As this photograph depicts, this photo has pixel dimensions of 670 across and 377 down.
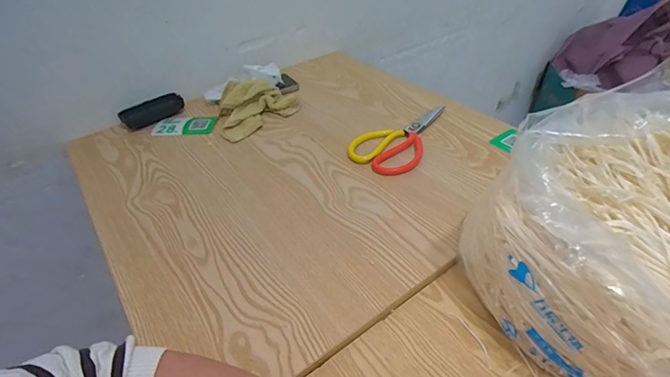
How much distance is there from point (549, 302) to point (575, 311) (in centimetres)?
1.7

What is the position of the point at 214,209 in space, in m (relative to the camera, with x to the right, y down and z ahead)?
(-0.162, 0.028, 0.529)

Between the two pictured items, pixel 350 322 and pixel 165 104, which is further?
pixel 165 104

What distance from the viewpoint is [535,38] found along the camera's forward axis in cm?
147.4

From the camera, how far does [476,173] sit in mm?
551

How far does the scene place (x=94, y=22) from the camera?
494mm

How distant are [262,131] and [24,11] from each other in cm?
34.2

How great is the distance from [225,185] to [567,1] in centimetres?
151.9

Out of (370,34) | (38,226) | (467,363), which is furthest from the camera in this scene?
(370,34)

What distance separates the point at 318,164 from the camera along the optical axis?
0.594m

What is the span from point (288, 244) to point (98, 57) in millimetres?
443

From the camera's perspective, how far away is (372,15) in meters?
0.980

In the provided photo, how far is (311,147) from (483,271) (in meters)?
0.351

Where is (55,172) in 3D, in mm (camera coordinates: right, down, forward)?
(-480, -27, 672)

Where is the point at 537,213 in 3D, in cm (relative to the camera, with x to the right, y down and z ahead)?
(15.1, 1.9, 29.1)

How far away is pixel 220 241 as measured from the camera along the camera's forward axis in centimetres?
48.3

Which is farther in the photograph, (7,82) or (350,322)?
(7,82)

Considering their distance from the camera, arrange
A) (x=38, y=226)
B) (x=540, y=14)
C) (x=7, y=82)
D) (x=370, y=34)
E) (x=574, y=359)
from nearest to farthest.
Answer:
(x=574, y=359), (x=7, y=82), (x=38, y=226), (x=370, y=34), (x=540, y=14)

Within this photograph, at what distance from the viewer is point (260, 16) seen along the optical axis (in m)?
0.730

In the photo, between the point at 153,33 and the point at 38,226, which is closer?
the point at 153,33

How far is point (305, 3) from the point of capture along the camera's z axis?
80.0 cm

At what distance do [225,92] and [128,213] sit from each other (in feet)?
1.000

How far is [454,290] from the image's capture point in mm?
420
